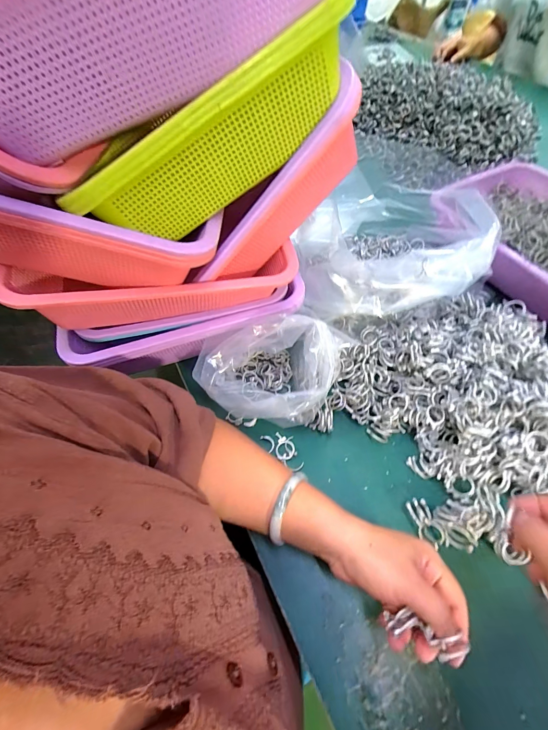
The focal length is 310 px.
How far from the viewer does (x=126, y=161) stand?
8.68 inches

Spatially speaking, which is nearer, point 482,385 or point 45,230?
point 45,230

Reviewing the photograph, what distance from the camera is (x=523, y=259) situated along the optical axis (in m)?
0.416

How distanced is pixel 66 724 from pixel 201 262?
28.4cm

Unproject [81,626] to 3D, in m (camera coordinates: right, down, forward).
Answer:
(-0.092, 0.125, 0.146)

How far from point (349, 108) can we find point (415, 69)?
0.853 meters

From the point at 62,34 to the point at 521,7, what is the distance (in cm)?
136.7

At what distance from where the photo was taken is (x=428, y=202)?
0.477m

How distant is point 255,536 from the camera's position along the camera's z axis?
1.082 feet

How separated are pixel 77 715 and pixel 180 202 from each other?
0.322 m

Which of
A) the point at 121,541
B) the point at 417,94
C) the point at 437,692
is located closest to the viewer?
the point at 121,541

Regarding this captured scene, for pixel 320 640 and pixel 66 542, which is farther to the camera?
pixel 320 640

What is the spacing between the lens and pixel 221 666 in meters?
0.188

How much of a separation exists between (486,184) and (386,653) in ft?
2.257

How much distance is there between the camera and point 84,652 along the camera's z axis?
0.467 feet

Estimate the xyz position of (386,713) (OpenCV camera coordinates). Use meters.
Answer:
(0.092, 0.287, 0.251)

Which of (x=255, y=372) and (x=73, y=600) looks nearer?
(x=73, y=600)

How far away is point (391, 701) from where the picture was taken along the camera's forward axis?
25.5cm

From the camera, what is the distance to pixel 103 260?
10.93 inches

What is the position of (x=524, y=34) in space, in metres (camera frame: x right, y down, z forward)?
(0.727, -0.959, 0.897)

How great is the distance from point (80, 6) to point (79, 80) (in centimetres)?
3.5

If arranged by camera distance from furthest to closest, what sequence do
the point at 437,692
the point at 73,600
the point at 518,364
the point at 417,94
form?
the point at 417,94 > the point at 518,364 > the point at 437,692 > the point at 73,600

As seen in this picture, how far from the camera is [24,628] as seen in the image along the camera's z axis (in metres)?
0.132
